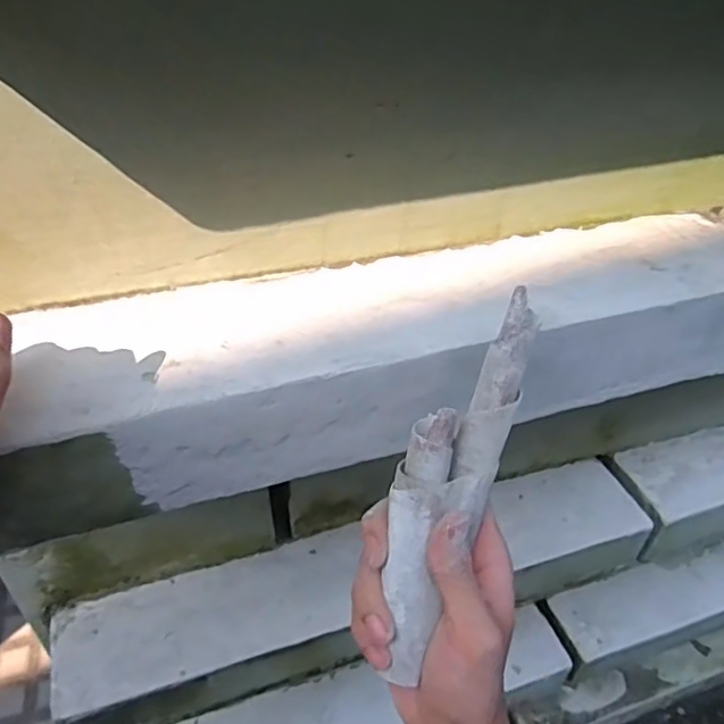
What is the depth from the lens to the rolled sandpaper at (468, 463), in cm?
30.9
